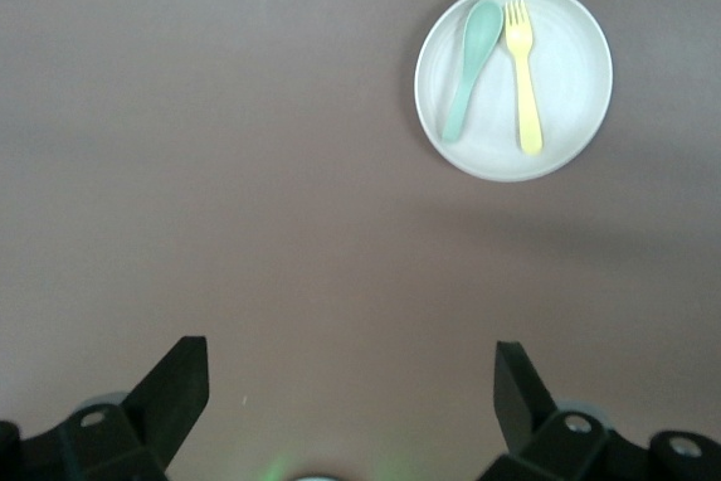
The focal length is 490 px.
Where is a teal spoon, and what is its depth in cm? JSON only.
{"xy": [486, 18], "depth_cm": 49.0}
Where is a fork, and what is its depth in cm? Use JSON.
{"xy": [517, 18], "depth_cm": 49.3}
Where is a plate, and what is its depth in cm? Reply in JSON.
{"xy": [570, 58], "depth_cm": 50.8}
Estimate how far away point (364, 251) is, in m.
0.579
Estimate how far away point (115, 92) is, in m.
0.550
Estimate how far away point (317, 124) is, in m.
0.545
